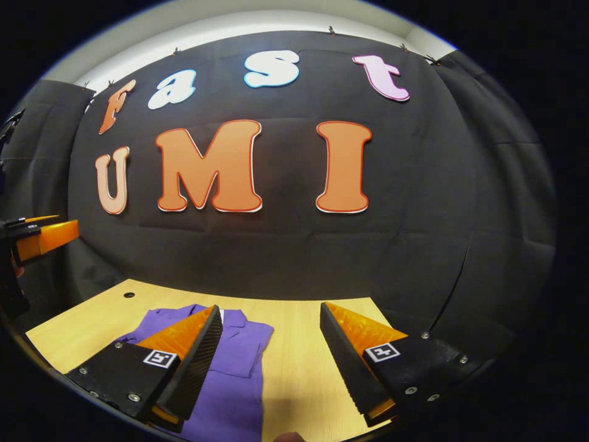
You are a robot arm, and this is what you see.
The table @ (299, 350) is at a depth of 409 millimeters.
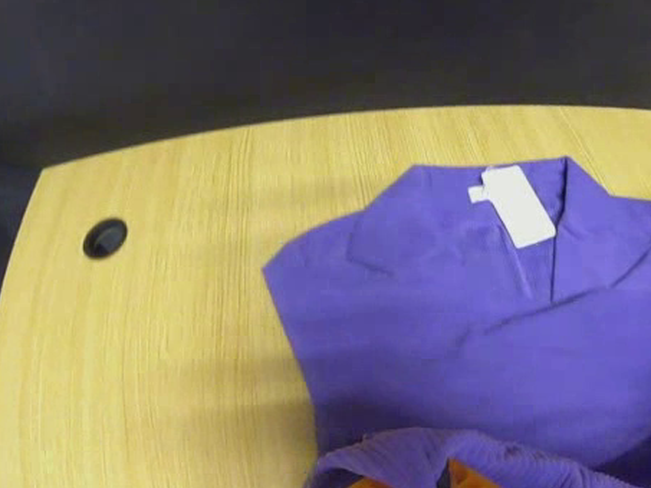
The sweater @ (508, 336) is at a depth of 360 millimeters.
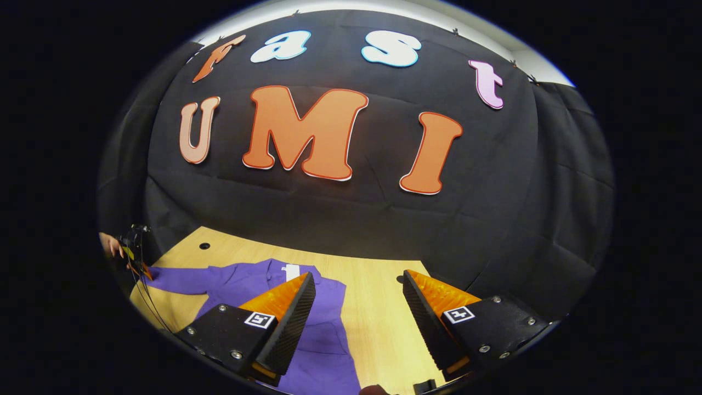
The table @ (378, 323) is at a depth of 394 millimeters.
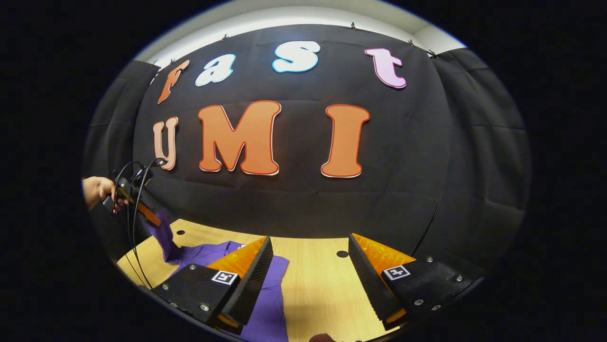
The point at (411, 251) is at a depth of 682 millimeters.
